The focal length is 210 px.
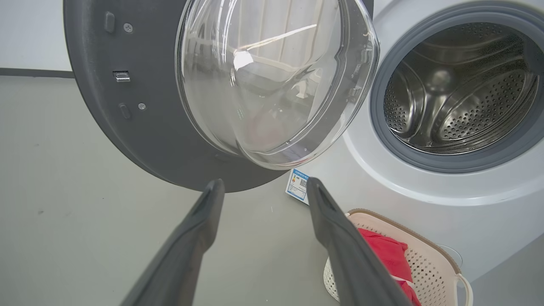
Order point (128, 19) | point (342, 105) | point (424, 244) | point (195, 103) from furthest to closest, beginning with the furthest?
point (424, 244) → point (342, 105) → point (195, 103) → point (128, 19)

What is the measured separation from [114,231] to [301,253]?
53.2 cm

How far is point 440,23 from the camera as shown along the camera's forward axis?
0.388m

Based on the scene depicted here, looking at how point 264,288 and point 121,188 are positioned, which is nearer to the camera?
point 264,288

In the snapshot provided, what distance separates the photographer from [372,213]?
1.927ft

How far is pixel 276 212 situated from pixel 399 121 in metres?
0.599

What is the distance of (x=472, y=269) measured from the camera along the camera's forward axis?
0.523 metres

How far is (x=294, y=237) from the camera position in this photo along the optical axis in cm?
64.5

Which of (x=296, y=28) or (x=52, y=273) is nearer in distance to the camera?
(x=296, y=28)

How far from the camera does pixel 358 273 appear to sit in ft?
0.182

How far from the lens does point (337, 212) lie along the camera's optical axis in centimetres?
7.5

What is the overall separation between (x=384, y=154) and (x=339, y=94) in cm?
26.1

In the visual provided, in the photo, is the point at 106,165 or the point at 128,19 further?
the point at 106,165

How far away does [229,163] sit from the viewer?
1.171 ft

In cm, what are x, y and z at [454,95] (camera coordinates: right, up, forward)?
(61.6, 18.0, 68.7)

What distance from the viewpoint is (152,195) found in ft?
2.259

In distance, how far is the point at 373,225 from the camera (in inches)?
23.33

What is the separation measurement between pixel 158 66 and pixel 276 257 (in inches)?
21.71

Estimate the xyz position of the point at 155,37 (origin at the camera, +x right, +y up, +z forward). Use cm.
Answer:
(-11.5, 11.0, 20.1)

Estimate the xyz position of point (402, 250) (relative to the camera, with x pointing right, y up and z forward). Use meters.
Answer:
(0.327, -0.258, 0.517)

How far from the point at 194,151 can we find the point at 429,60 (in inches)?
31.76

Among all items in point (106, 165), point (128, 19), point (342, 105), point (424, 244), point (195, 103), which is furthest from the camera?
point (106, 165)
